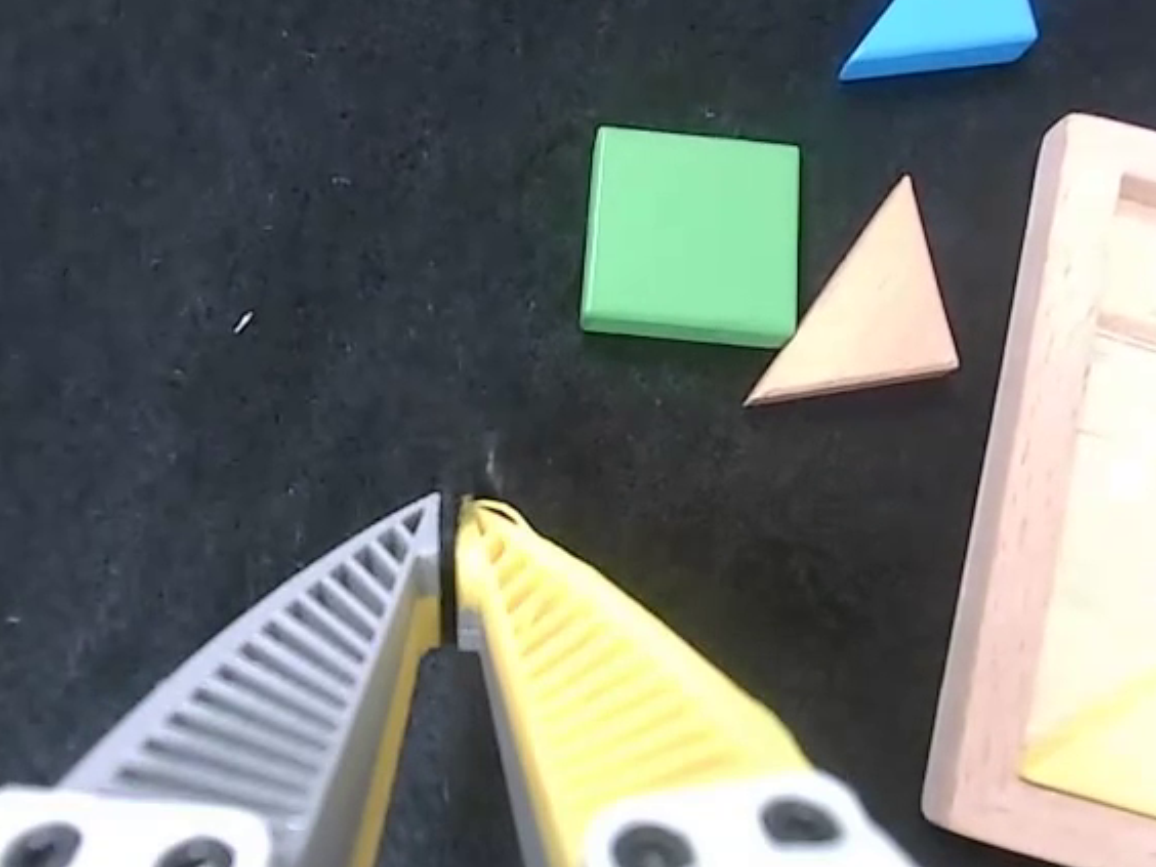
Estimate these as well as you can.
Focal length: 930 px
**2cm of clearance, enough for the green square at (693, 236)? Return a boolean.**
False

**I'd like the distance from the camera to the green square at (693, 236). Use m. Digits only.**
0.15

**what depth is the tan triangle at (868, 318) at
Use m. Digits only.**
0.15

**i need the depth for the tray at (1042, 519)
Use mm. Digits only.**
144

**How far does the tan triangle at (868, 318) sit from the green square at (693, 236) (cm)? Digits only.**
3

